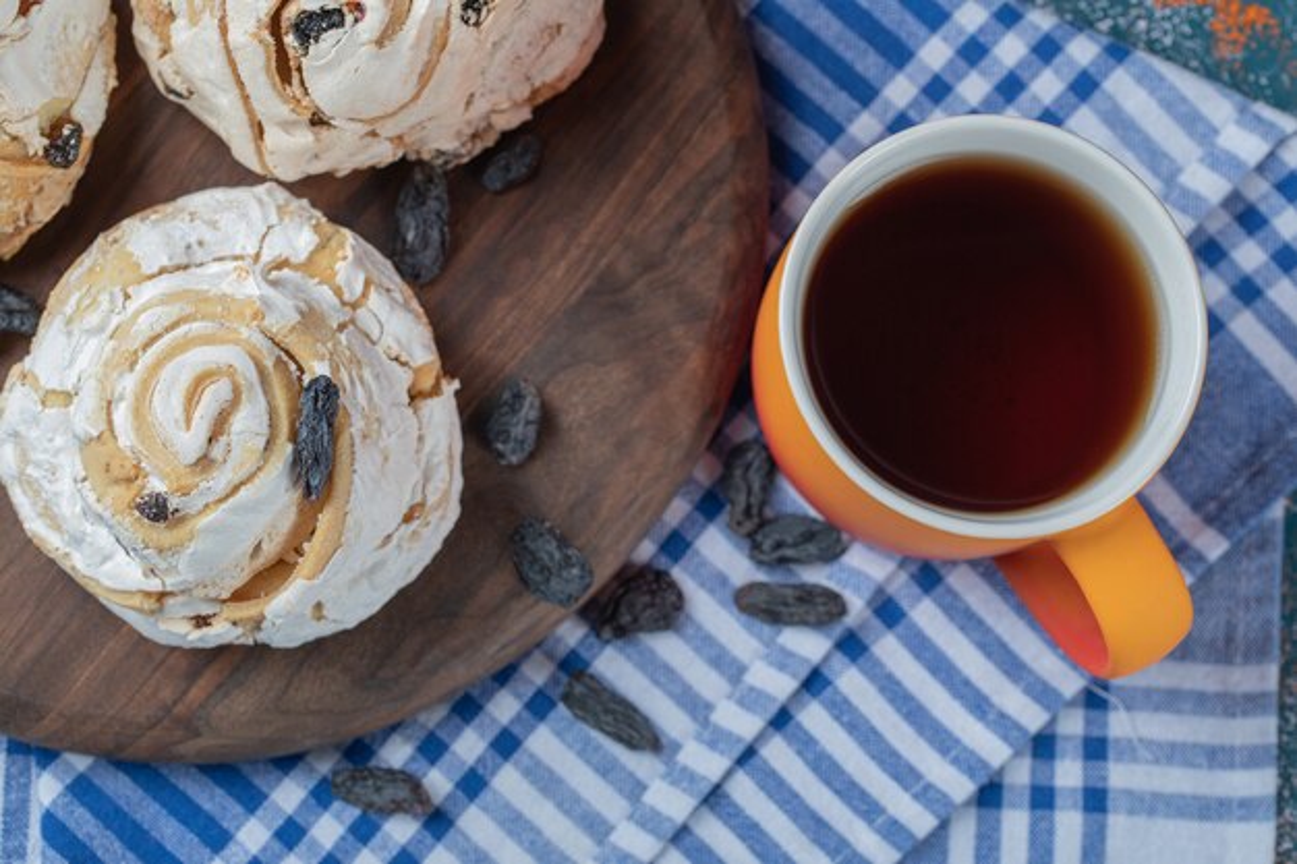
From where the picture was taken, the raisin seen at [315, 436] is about 481 mm away.
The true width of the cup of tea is 92 mm.
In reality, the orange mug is 84 mm wide.
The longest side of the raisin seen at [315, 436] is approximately 24 mm.
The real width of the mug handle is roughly 33 mm.
